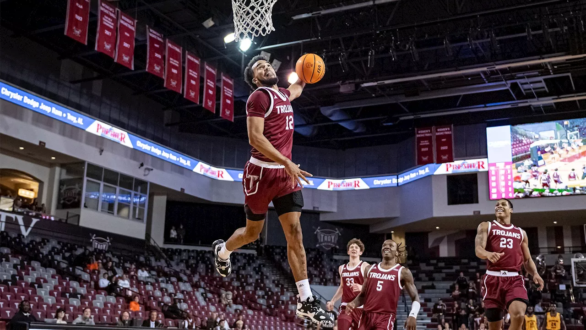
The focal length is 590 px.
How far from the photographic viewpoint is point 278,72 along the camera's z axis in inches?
968

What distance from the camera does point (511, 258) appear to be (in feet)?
26.3

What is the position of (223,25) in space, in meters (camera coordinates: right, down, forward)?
(-2.53, -5.03, 21.48)

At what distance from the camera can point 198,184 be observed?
30516mm

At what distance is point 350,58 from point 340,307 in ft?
49.2

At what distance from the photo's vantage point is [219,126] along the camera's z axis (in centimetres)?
3191

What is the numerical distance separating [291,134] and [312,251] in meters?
27.9

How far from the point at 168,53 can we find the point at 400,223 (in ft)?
56.5

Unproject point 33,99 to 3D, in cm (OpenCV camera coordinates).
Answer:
(-957, -242, 2189)

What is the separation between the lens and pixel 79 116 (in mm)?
23844

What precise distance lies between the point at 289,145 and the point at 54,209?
21.4 metres

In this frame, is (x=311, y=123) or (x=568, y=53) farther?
(x=311, y=123)

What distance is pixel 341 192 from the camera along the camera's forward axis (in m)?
34.7

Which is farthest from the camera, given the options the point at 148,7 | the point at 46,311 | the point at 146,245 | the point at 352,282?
the point at 146,245

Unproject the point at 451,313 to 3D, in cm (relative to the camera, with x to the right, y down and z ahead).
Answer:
(625, 587, 2344)

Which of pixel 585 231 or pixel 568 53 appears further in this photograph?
pixel 585 231

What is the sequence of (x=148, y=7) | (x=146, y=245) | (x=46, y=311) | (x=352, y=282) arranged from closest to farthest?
(x=352, y=282) → (x=46, y=311) → (x=148, y=7) → (x=146, y=245)

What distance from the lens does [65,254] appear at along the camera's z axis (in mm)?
20578

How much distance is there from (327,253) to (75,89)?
54.3 feet

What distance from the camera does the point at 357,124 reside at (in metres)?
32.1

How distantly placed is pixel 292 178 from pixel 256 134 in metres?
0.49

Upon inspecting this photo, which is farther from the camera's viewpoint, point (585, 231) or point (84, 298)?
point (585, 231)

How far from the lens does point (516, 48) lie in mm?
23469
